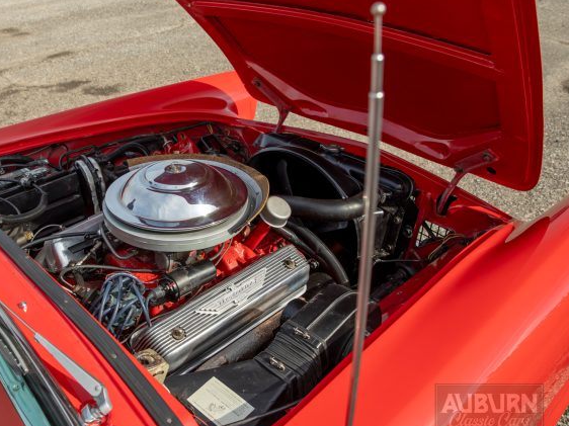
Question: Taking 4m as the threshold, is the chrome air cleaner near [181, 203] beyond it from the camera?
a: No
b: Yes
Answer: a

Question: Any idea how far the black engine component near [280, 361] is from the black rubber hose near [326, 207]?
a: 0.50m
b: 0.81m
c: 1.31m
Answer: a

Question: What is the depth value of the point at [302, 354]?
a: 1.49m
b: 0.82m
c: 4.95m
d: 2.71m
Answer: a

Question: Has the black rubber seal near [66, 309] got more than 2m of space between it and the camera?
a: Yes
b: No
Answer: b

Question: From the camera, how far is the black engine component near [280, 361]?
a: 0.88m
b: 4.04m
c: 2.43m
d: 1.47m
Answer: d

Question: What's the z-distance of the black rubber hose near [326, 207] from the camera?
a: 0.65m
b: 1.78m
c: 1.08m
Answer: b

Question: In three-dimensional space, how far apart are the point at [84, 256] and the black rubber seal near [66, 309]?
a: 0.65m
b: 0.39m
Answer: b

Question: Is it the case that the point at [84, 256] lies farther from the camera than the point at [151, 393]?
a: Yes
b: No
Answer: a

